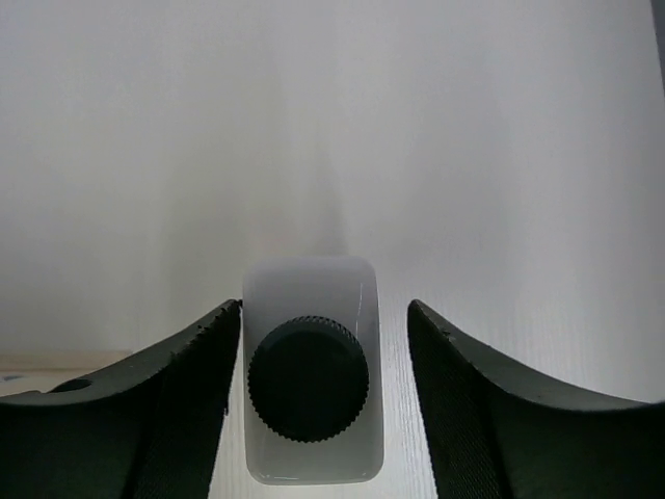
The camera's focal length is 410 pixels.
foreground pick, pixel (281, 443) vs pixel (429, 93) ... Pixel (281, 443)
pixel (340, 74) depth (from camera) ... 12.4 in
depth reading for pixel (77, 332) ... 11.6 in
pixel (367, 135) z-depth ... 12.2 in
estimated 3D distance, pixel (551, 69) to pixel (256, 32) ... 9.2 in
